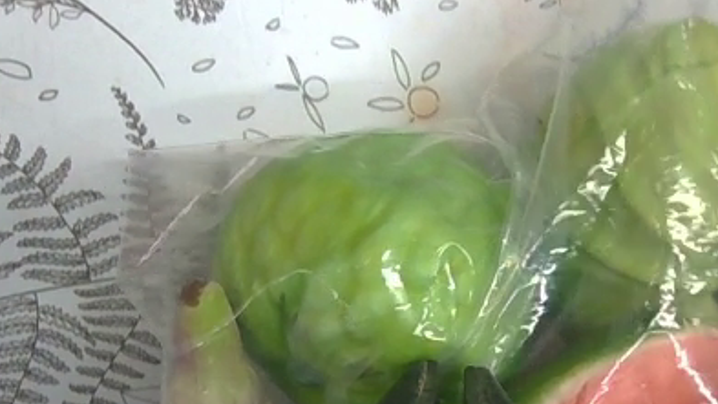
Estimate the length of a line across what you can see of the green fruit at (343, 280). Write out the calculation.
Actual span ≈ 6.3 cm
Endpoints: (240, 326), (506, 210)
Span in pixels = √((506 - 240)² + (326 - 210)²) = 290 px
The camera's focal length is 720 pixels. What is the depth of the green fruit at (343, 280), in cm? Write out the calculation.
Distance from the camera = focal length × actual span / span in pixels = 720 × 6.3 / 290 = 15.6 cm
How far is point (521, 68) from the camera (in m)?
0.217
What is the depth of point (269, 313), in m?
0.154
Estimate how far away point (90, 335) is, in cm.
18.8
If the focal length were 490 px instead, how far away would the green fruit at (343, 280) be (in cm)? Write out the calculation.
Distance from the camera = focal length × actual span / span in pixels = 490 × 6.3 / 290 = 10.6 cm
